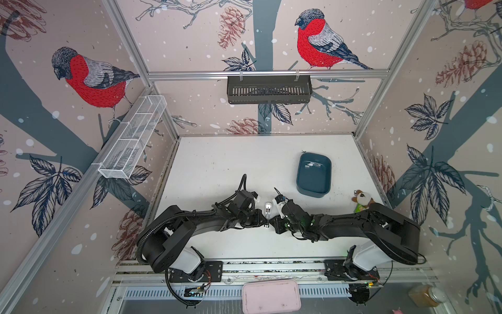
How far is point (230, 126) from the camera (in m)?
1.236
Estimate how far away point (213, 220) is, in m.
0.575
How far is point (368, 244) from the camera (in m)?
0.589
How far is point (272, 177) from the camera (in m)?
1.026
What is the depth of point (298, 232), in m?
0.721
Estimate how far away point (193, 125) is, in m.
1.229
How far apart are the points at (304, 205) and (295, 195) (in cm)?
6.1
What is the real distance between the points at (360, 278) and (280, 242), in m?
0.309
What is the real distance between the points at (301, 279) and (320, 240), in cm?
21.5
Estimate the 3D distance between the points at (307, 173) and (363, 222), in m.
0.540
